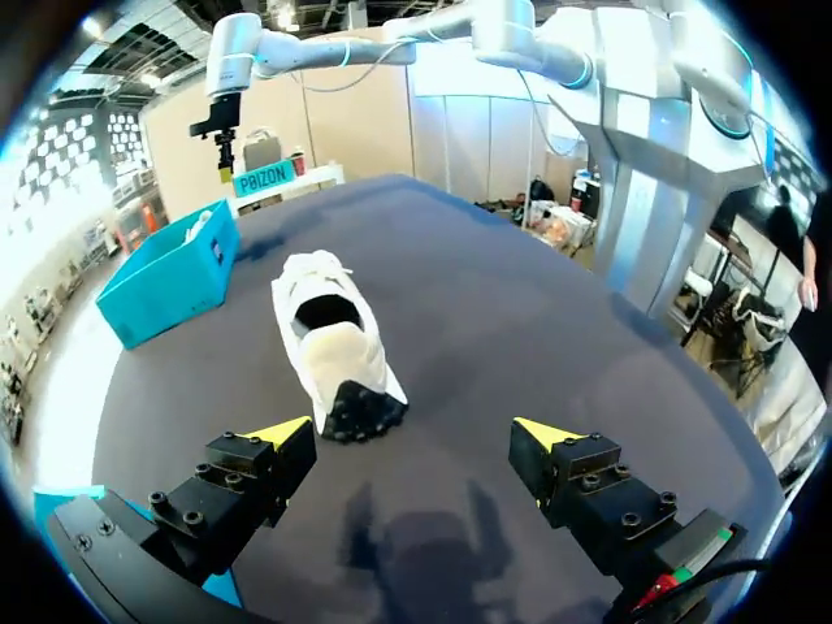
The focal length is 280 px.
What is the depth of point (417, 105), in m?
1.730
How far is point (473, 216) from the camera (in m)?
0.632
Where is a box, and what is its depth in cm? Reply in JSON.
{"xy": [183, 273], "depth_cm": 35.5}
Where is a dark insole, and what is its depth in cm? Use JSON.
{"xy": [325, 311], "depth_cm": 25.7}
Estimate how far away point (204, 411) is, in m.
0.261
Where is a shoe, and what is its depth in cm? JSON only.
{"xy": [328, 369], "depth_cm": 19.0}
